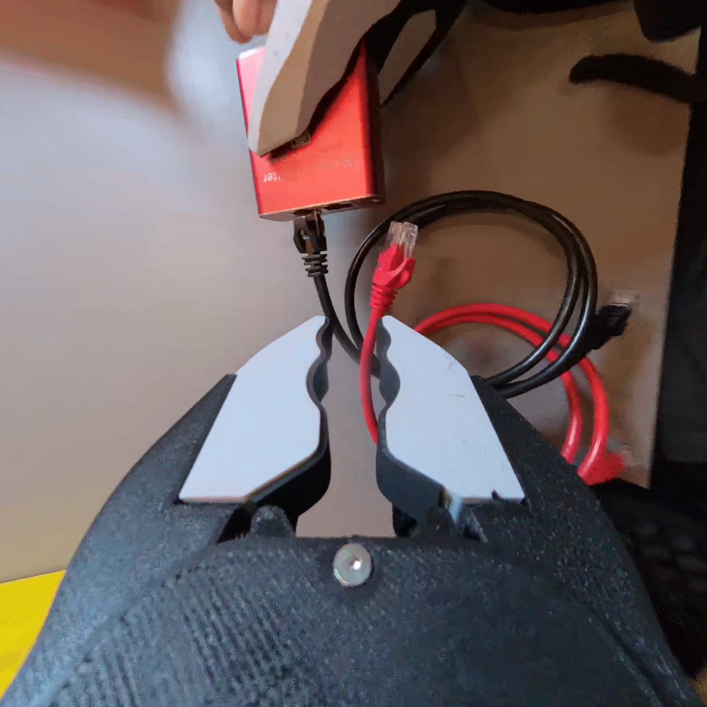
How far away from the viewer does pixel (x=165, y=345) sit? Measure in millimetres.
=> It's roughly 217 mm from the lens.
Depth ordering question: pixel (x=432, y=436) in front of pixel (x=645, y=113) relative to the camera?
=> Yep
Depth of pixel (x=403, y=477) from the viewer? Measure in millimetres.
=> It's roughly 69 mm from the lens.
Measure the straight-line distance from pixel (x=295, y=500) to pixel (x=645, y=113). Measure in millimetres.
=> Looks like 263 mm.
